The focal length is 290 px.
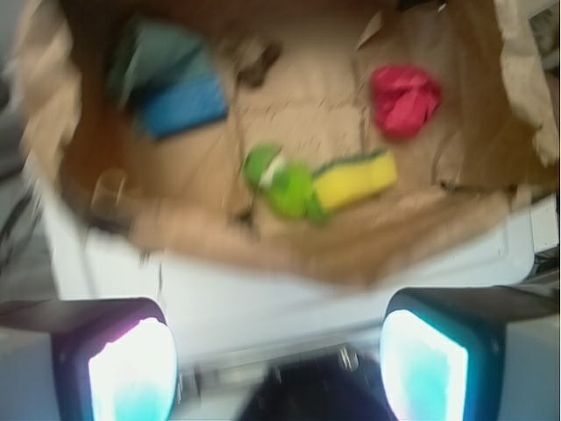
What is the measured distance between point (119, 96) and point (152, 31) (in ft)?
0.177

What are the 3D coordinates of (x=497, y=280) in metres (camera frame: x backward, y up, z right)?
(-0.243, -0.059, 0.206)

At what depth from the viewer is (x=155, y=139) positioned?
236 millimetres

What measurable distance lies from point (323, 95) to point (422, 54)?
8.8cm

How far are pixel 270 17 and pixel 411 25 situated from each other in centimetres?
11.8

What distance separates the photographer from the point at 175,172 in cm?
23.8

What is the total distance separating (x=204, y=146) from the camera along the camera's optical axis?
241 millimetres

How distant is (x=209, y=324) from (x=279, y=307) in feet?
0.202

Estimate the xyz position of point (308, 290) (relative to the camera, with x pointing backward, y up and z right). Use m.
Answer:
(-0.247, -0.065, 0.036)

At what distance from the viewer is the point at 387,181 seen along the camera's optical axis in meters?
0.215

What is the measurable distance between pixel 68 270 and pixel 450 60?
36.4 centimetres

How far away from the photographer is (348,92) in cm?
24.4

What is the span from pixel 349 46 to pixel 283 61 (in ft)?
0.190

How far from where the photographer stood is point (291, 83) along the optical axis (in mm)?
245

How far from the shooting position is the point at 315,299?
9.72 inches

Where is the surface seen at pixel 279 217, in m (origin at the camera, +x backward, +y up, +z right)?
(-0.232, -0.003, 0.010)

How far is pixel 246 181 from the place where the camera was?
8.99 inches

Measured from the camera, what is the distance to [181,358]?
247 mm
